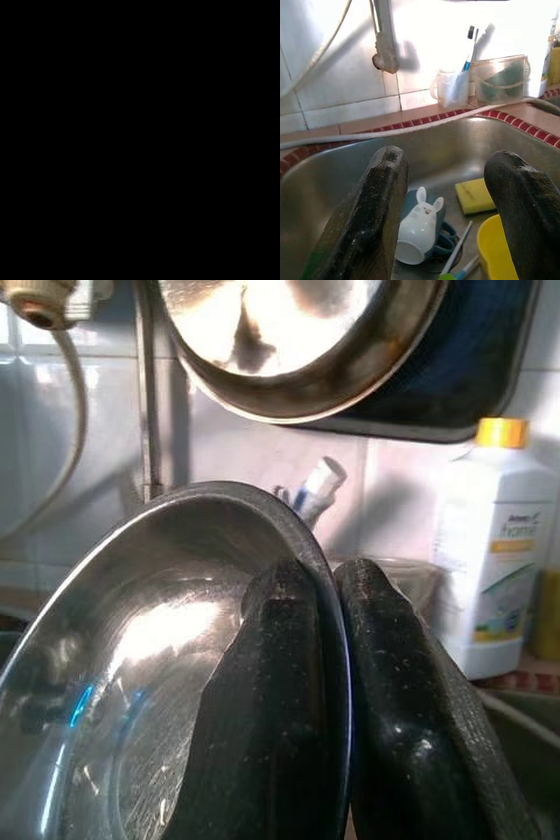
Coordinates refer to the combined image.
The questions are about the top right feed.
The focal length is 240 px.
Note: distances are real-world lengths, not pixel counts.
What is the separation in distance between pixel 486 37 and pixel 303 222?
20.42 inches

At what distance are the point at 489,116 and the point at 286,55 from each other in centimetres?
39.0

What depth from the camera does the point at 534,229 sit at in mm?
63

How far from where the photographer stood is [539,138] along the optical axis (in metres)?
0.383

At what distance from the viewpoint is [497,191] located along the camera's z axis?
9.5 centimetres

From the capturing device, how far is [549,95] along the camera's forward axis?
0.571 meters

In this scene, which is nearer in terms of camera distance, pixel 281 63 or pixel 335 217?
pixel 335 217

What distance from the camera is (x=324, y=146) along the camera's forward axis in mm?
414

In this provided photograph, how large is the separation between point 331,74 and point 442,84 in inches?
8.55

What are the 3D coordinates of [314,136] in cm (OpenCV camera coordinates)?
(-19.3, -0.7, 44.2)

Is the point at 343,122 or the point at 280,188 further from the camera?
the point at 343,122

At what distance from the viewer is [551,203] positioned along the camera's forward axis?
0.063 metres

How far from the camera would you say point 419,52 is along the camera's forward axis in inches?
19.46

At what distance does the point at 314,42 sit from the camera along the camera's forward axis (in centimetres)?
41.8

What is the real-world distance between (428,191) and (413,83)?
0.771ft

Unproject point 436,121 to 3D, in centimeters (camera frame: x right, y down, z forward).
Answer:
(3.4, -3.8, 47.2)
